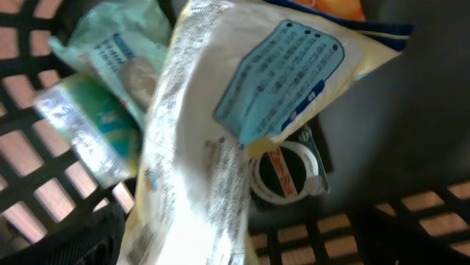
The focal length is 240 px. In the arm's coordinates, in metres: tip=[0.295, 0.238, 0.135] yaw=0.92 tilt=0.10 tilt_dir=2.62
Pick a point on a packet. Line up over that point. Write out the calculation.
Packet: at (84, 112)
Where the gripper would land: (237, 126)
Gap right in the picture ~ -0.095 m
Gap up in the picture ~ 0.024 m
Picture right, in the arm's axes = (cos(yaw), sin(yaw)) = (cos(0.92), sin(0.92)) = (0.606, 0.796)
Picture up, in the arm's axes = (-sin(yaw), cos(yaw)) = (-0.796, 0.606)
Move = gap right * picture right + gap up * picture up = -0.095 * (0.606, 0.796) + 0.024 * (-0.796, 0.606) = (-0.077, -0.061) m
New position = tip + move = (0.295, 0.238) + (-0.077, -0.061) = (0.218, 0.177) m
Distance to move = sqrt((-0.077)**2 + (-0.061)**2) = 0.098 m
Lined up already (within 0.02 m)? 0.098 >= 0.02, so no
